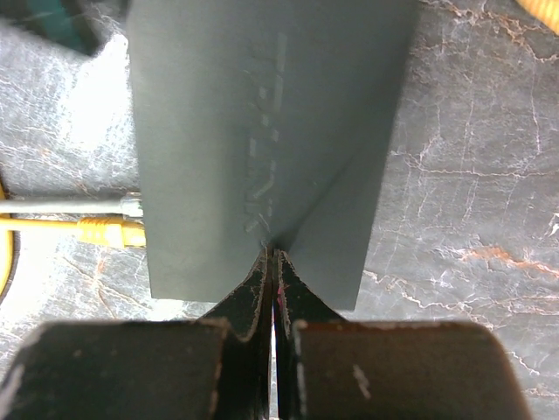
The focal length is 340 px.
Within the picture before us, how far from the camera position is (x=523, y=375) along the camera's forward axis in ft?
0.733

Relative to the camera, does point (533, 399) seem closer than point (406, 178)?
No

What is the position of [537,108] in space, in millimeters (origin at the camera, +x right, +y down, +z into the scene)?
(116, -46, 150)

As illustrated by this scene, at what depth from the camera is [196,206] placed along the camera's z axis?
0.142 meters

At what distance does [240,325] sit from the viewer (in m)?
0.074

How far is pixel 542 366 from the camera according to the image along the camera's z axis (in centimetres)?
22.0

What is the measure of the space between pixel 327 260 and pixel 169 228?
7.0 cm

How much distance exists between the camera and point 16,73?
5.70 inches

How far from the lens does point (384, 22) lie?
11.6 centimetres

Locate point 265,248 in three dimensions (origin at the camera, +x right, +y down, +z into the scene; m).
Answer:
(-0.005, 0.016, 0.149)

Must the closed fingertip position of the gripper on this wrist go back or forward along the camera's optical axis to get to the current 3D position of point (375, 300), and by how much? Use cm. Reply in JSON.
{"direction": "forward", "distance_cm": 4.8}

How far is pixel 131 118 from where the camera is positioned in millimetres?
153

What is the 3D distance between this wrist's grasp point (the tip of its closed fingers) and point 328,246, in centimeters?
2.5

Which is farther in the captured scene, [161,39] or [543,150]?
[543,150]

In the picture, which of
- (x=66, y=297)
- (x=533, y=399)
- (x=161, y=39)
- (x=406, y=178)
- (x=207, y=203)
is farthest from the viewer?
(x=533, y=399)

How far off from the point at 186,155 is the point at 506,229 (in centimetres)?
16.4

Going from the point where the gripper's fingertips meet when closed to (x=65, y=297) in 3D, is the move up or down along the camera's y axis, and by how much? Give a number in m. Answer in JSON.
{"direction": "down", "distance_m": 0.029}

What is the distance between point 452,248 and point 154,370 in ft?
0.601

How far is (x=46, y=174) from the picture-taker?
16.4cm

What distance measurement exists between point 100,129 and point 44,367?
0.481ft

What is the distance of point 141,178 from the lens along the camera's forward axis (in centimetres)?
13.8

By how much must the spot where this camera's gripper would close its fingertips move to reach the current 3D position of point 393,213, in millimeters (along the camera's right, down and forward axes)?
(60, -19, 24)

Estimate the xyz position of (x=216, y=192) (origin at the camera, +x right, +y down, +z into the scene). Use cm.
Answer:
(-2.5, -0.8, 13.9)

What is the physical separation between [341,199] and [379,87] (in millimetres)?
44

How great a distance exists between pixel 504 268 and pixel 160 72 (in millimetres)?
197

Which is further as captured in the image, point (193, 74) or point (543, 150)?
point (543, 150)

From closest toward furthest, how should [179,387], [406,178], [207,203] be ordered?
[179,387] → [207,203] → [406,178]
